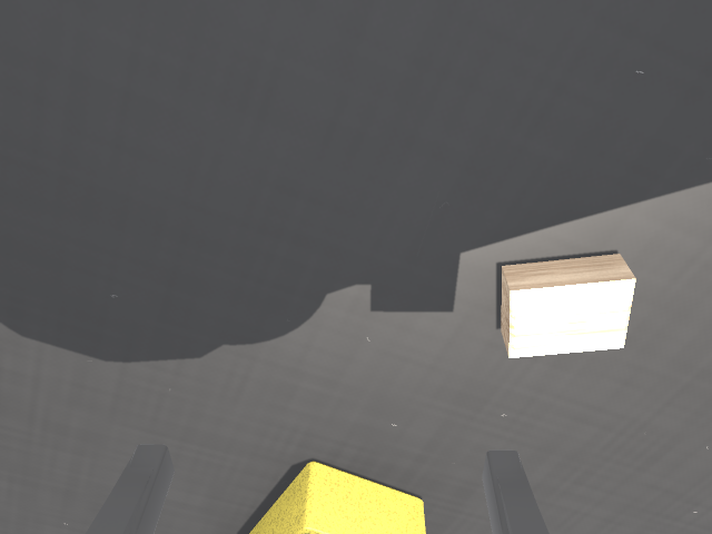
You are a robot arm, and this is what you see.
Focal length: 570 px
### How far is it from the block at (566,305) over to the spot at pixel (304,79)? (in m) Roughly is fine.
0.11 m

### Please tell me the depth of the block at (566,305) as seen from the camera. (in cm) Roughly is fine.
18 cm

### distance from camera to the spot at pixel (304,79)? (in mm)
160 mm

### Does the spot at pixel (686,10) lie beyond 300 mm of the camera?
no

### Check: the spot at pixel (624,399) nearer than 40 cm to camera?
yes

